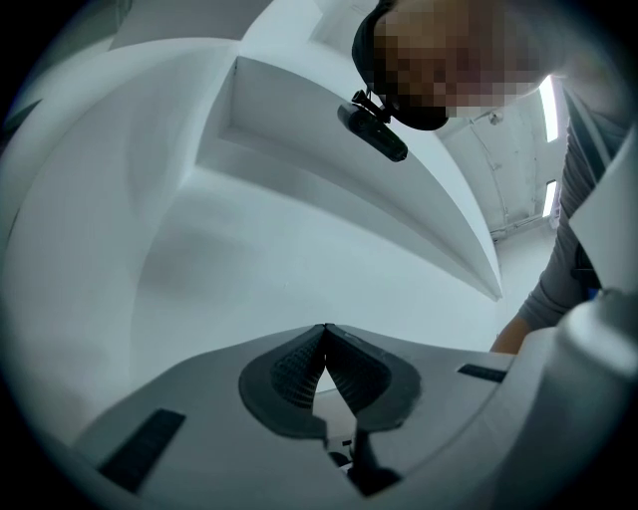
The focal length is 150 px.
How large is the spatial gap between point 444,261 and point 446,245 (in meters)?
0.105

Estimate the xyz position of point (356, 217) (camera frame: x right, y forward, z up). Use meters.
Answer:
(0.087, 0.356, 0.089)

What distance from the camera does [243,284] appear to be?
213 millimetres

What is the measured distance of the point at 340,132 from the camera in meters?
0.267

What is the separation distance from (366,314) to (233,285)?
26.5 cm

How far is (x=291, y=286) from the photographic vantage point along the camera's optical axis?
248 mm

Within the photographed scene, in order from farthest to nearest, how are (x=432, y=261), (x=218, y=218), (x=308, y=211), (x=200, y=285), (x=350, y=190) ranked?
(x=432, y=261), (x=350, y=190), (x=308, y=211), (x=218, y=218), (x=200, y=285)

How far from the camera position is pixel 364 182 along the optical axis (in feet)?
1.298

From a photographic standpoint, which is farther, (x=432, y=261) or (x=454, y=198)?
(x=432, y=261)

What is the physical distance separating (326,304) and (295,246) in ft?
0.395

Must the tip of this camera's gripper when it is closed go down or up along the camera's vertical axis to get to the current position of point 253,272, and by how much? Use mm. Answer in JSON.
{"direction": "up", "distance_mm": 24}

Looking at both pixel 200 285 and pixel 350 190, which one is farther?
pixel 350 190

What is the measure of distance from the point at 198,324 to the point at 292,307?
5.76 inches

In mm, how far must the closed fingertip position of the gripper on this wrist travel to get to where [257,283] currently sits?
156

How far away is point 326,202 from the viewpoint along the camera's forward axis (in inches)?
12.73

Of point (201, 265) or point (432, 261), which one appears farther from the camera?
point (432, 261)

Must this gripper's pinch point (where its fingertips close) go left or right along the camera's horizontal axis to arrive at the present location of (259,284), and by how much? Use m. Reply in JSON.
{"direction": "left", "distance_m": 0.104}

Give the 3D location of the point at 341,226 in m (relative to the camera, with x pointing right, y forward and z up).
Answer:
(0.046, 0.327, 0.060)

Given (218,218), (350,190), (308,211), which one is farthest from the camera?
(350,190)

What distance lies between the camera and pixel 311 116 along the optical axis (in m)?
0.237

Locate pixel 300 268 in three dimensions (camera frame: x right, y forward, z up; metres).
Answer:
(-0.035, 0.263, -0.026)

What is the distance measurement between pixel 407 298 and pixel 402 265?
0.315 ft

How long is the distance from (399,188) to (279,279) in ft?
1.322

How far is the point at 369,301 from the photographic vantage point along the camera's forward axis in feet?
1.045

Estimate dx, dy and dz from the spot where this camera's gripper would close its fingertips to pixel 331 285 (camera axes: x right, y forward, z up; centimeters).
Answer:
(1.3, 17.4, -0.7)

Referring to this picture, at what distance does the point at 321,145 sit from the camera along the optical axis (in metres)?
0.305

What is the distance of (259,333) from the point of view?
207 millimetres
